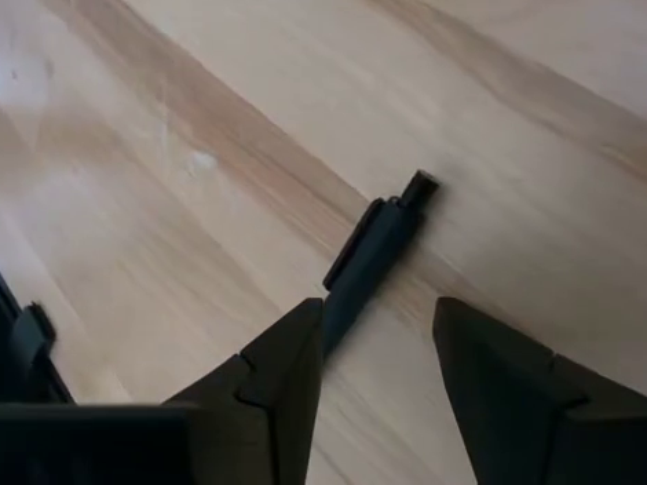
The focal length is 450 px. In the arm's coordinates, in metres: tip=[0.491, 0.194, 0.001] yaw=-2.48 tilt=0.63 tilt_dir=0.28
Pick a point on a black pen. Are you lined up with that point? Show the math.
Black pen: at (369, 251)
Spot straight below the gripper: (379, 315)
Error right in the image ≈ -0.002 m
Error up in the image ≈ 0.015 m
Image right, in the arm's axes = (cos(yaw), sin(yaw)) = (cos(-2.48), sin(-2.48)) = (-0.789, -0.614)
Image up, in the arm's axes = (-sin(yaw), cos(yaw)) = (0.614, -0.789)
Move = error right × image right + error up × image up = -0.002 × (-0.789, -0.614) + 0.015 × (0.614, -0.789) = (0.011, -0.011) m
New position = tip + move = (0.491, 0.194) + (0.011, -0.011) = (0.502, 0.183) m
Length of the move = √(0.011² + (-0.011)²) = 0.016 m
Lined up (within 0.02 m)? 0.016 < 0.02, so yes
